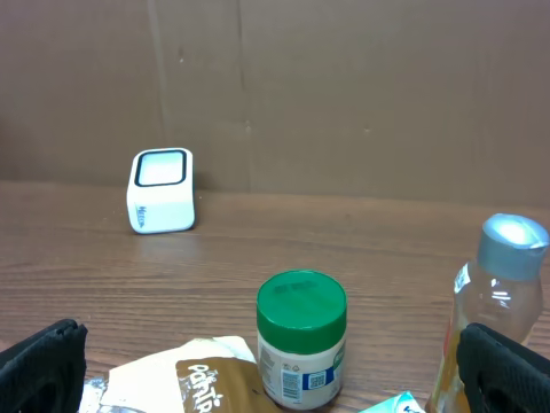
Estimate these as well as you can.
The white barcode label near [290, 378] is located one hundred seventy-seven millimetres from the end effector's fingertips.
